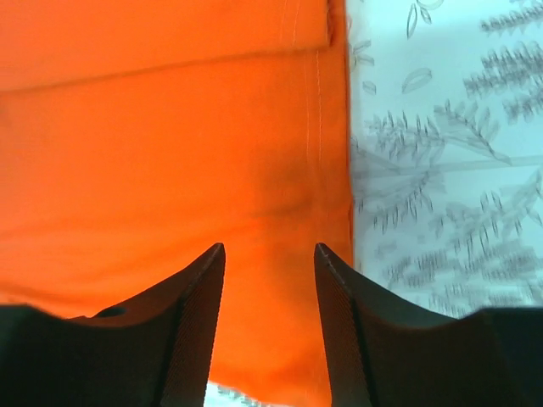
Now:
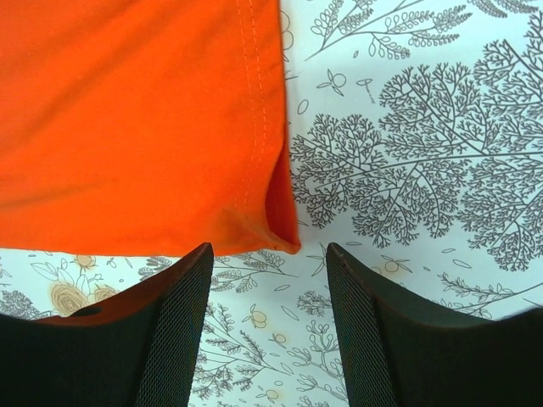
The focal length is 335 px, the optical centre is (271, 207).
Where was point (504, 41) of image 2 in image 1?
out of view
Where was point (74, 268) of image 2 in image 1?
hidden
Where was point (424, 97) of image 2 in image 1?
hidden
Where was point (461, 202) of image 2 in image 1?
out of view
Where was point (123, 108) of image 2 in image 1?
hidden
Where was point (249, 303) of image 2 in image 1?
out of view
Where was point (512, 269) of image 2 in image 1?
out of view
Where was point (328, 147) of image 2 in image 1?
hidden
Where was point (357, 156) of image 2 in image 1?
hidden
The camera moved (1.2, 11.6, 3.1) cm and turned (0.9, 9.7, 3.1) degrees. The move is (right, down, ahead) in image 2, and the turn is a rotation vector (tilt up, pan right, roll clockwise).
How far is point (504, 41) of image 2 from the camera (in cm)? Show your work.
Same point in image 1: out of view, so can't triangulate
Estimated depth: about 12.6 cm
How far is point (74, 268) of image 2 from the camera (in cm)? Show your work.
Same point in image 1: hidden, so can't triangulate
Estimated depth: about 24.7 cm
